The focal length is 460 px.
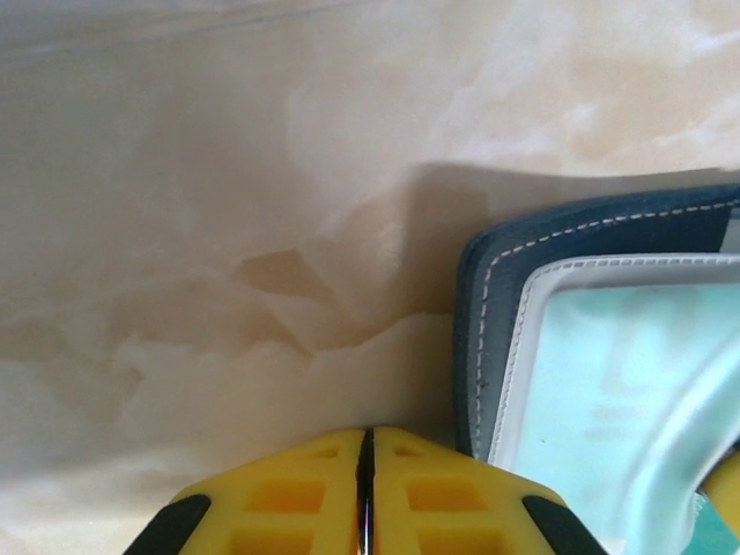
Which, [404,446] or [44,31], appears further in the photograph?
[404,446]

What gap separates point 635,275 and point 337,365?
5.2 centimetres

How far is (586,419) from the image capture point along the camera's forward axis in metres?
0.09

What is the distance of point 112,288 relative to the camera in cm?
6.3

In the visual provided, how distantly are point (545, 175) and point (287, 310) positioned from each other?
0.05m

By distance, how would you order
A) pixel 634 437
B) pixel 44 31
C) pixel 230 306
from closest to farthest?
1. pixel 44 31
2. pixel 230 306
3. pixel 634 437

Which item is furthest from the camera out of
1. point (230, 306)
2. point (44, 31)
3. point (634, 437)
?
point (634, 437)

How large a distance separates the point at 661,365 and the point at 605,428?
0.055 feet

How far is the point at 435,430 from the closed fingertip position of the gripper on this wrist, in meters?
0.01

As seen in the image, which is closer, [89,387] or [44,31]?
[44,31]

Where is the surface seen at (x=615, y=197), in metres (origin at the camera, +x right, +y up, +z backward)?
(0.043, 0.014, -0.076)

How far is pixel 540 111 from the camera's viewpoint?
6.7 cm

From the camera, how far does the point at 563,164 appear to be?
7.2 cm

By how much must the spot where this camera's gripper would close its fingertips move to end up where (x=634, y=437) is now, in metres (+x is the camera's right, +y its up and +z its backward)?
(0.056, 0.001, -0.001)

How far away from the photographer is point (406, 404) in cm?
8.9

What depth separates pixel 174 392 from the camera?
0.241 feet

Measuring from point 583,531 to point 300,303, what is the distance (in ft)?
0.16

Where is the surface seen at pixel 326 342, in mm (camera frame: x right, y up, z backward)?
(-6, -10, -77)

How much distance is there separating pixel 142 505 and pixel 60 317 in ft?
0.14

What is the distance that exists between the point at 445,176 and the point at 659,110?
0.04 metres

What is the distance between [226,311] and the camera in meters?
0.07

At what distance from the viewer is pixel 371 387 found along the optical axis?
8.4cm

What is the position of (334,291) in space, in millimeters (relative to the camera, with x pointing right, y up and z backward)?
(-4, -2, -72)

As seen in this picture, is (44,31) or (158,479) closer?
(44,31)

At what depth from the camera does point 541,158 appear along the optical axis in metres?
0.07

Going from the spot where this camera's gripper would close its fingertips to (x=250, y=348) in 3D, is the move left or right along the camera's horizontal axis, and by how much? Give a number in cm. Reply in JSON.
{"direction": "left", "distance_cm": 1.9}
